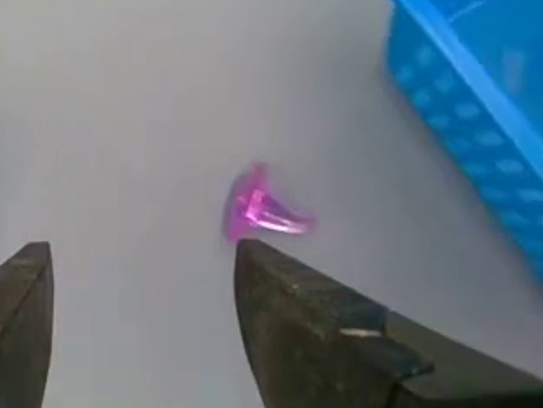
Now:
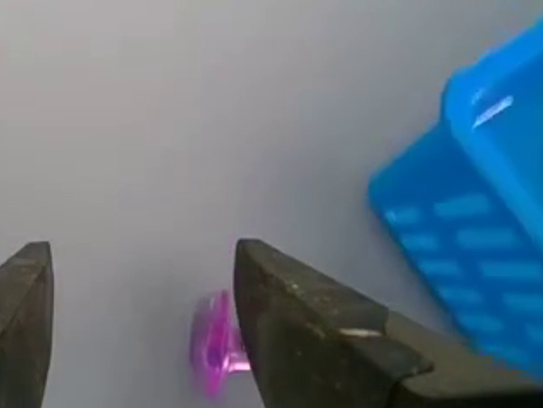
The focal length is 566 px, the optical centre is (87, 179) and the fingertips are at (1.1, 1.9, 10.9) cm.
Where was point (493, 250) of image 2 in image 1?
[480, 124]
